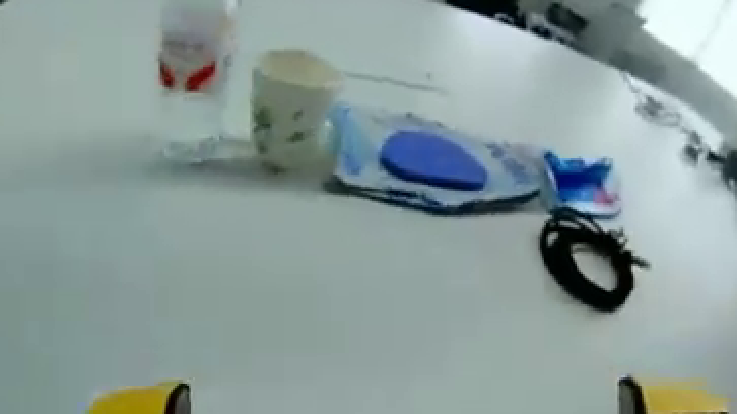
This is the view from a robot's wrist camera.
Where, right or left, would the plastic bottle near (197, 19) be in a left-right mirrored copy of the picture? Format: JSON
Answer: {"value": "right"}
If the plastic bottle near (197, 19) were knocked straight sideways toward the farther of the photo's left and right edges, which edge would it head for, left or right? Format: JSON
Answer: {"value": "right"}
